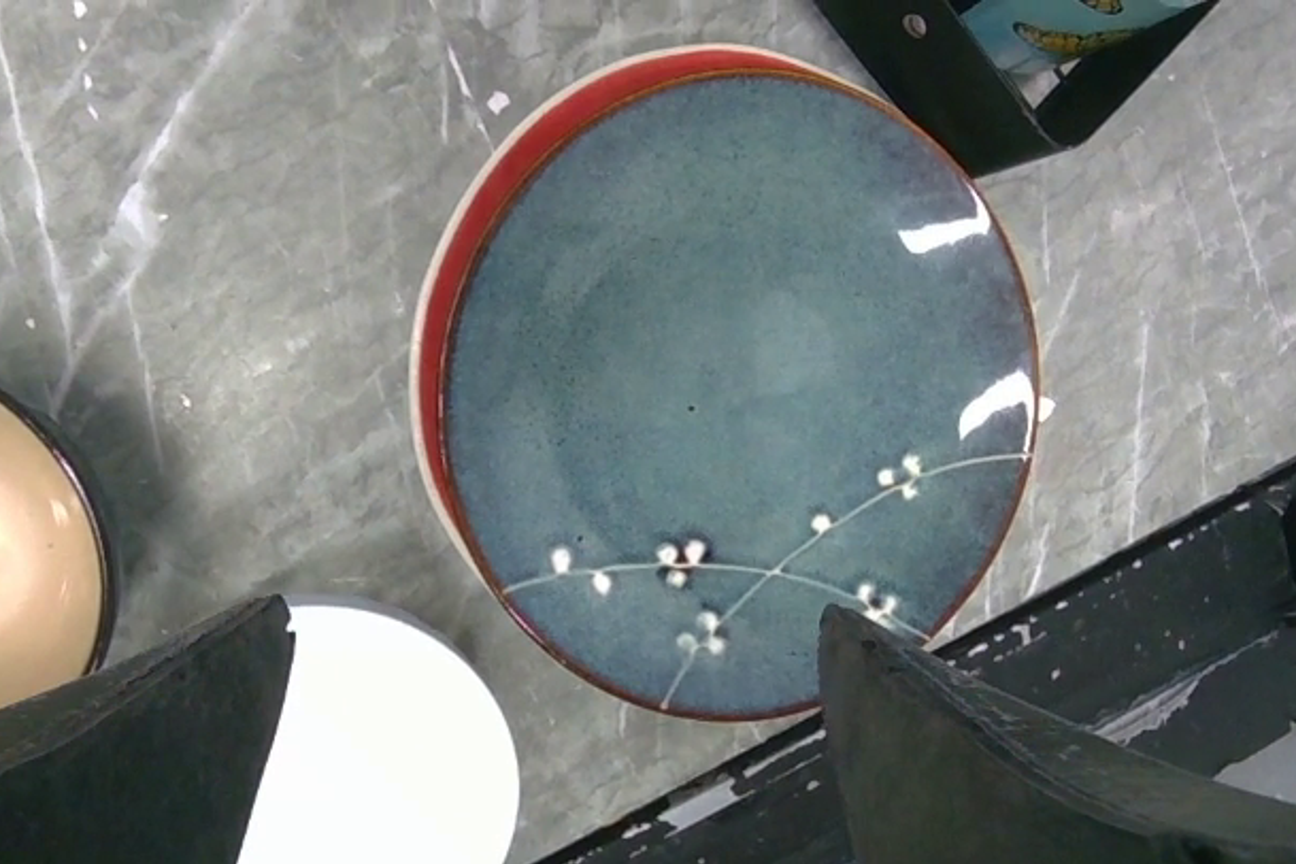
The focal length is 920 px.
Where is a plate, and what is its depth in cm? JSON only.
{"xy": [724, 328], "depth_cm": 31.6}
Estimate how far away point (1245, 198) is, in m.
0.381
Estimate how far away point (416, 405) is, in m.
0.286
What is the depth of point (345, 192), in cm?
29.9
